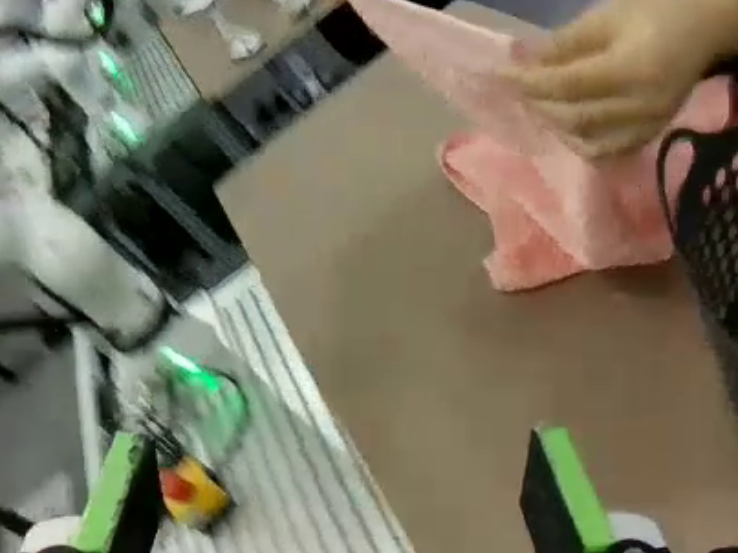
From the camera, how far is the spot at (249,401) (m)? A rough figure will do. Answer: approx. 1.03 metres
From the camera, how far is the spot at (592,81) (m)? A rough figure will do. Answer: approx. 0.39 metres
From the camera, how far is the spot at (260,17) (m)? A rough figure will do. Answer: approx. 2.13 metres
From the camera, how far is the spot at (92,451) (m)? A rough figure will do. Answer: approx. 1.03 metres
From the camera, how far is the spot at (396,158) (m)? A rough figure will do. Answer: approx. 0.97 metres
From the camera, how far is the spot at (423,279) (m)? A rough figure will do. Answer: approx. 0.81 metres
